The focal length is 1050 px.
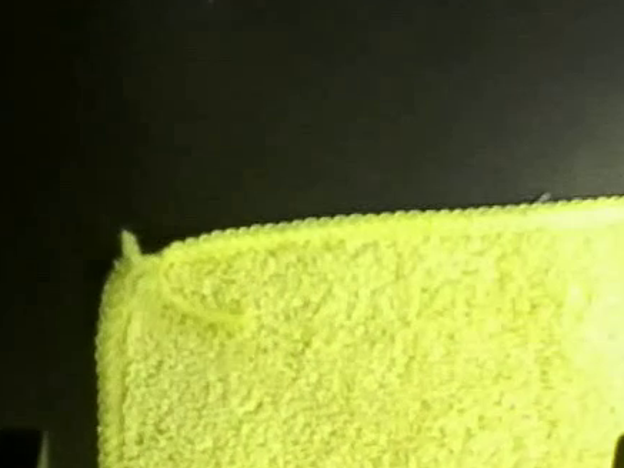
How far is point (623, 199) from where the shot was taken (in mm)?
256

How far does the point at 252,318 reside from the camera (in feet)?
0.77

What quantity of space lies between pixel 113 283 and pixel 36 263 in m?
0.02

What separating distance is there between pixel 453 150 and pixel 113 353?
88 millimetres

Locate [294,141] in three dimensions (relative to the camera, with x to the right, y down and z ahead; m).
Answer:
(-0.004, -0.020, 0.234)

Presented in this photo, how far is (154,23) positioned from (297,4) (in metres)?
0.03

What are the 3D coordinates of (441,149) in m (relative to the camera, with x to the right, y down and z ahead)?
(0.028, -0.018, 0.244)

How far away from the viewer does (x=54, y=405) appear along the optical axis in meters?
0.22

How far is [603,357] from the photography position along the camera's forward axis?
0.843 ft

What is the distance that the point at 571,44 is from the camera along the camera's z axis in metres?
0.25

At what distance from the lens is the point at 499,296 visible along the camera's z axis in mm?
249

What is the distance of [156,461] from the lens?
0.752 ft

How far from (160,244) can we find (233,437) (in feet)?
0.15

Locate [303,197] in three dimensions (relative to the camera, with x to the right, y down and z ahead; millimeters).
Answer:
(-2, -8, 235)

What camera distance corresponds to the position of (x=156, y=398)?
22.9 centimetres

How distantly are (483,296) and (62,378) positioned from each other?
0.319 feet

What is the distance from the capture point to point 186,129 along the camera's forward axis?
22.7 centimetres

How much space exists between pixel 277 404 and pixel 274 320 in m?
0.02
